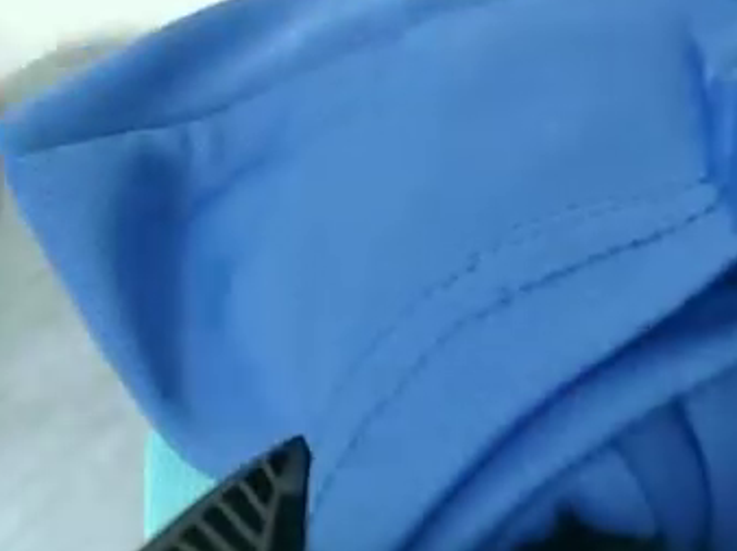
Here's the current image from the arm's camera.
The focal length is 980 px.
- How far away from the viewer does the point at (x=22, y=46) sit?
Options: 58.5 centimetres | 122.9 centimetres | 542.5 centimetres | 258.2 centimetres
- 58.5 centimetres
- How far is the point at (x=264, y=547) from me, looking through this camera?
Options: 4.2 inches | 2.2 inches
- 4.2 inches
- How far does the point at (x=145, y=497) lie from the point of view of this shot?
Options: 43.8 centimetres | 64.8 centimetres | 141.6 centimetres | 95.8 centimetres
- 43.8 centimetres
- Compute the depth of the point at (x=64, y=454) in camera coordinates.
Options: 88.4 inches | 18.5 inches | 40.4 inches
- 18.5 inches
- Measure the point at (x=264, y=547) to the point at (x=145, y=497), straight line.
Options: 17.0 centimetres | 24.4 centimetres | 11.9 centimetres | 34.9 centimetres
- 34.9 centimetres
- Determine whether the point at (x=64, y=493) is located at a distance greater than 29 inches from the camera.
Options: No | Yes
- No
